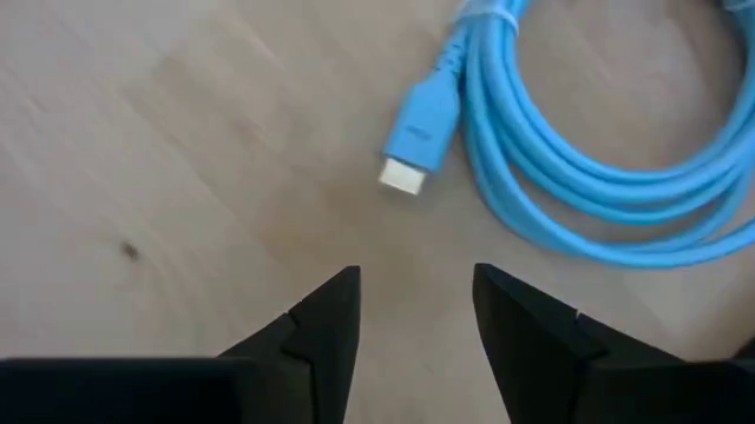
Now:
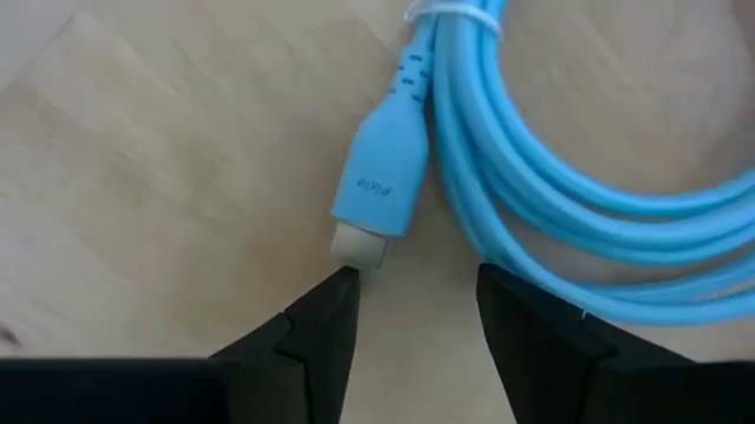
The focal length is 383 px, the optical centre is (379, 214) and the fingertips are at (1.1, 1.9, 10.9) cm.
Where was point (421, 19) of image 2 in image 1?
[462, 21]
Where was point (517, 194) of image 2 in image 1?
[523, 150]
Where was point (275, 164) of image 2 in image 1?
[344, 120]
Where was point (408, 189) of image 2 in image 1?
[443, 136]
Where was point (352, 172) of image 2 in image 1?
[402, 121]
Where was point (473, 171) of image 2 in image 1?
[491, 129]
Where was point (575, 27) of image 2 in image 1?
[576, 44]
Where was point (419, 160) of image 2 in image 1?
[452, 116]
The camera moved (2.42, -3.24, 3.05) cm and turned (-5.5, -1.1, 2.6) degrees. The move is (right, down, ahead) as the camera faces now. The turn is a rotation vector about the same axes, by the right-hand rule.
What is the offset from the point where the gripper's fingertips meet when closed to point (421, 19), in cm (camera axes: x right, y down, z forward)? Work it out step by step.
In image 1: (462, 21)
Lens distortion: small
Corrected for the turn = (462, 21) rotated by (5.5, 1.1, -2.6) degrees = (464, -33)
Disparity in y = -33 - 19 = -52 px
Pixels from centre = -33 - 214 = -247 px
Depth = (focal length × move down - pixels from centre × move ahead) / disparity = (383 × (-3.24) - (-247) × 3.05) / (-52) = (-1240.92 - (-753.35)) / (-52) = -487.57 / (-52) = 9.4 cm
Right of the camera = (x - centre x) × depth / focal length = (421 - 379) × 9.4 / 383 = 1.0 cm
Down from the camera = (y - centre y) × depth / focal length = (19 - 214) × 9.4 / 383 = -4.8 cm
Offset = (right, down, depth) - fingertips = (1.0, -4.8, 9.4) - (1.1, 1.9, 10.9) = (-0.1, -6.7, -1.5) cm
Would the fingertips close on that exact spot? no
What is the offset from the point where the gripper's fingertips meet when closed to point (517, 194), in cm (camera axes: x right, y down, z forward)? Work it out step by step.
In image 1: (523, 150)
Lens distortion: small
Corrected for the turn = (523, 150) rotated by (5.5, 1.1, -2.6) degrees = (531, 104)
Disparity in y = 104 - 194 = -90 px
Pixels from centre = 104 - 214 = -110 px
Depth = (focal length × move down - pixels from centre × move ahead) / disparity = (383 × (-3.24) - (-110) × 3.05) / (-90) = (-1240.92 - (-335.5)) / (-90) = -905.42 / (-90) = 10.1 cm
Right of the camera = (x - centre x) × depth / focal length = (517 - 379) × 10.1 / 383 = 3.6 cm
Down from the camera = (y - centre y) × depth / focal length = (194 - 214) × 10.1 / 383 = -0.5 cm
Offset = (right, down, depth) - fingertips = (3.6, -0.5, 10.1) - (1.1, 1.9, 10.9) = (2.5, -2.4, -0.8) cm
Would the fingertips close on that exact spot? no
